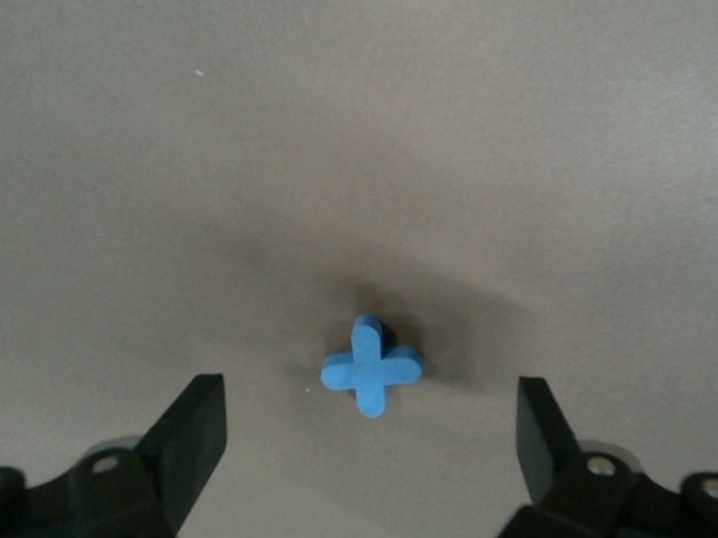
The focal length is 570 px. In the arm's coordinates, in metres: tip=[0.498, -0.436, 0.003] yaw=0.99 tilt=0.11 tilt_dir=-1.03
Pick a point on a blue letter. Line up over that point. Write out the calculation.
Blue letter: at (371, 368)
Where the gripper would land: (370, 413)
Gap right in the image ≈ 0.000 m
Gap up in the image ≈ 0.014 m
Image right, in the arm's axes = (cos(yaw), sin(yaw)) = (cos(0.99), sin(0.99)) = (0.549, 0.836)
Image up, in the arm's axes = (-sin(yaw), cos(yaw)) = (-0.836, 0.549)
Move = gap right · image right + gap up · image up = 0.000 · (0.549, 0.836) + 0.014 · (-0.836, 0.549) = (-0.012, 0.008) m
Goal = tip + move = (0.498, -0.436) + (-0.012, 0.008) = (0.486, -0.428) m
Length of the move = √((-0.012)² + 0.008²) = 0.014 m
Lined up already (within 0.02 m)? 0.014 < 0.02, so yes
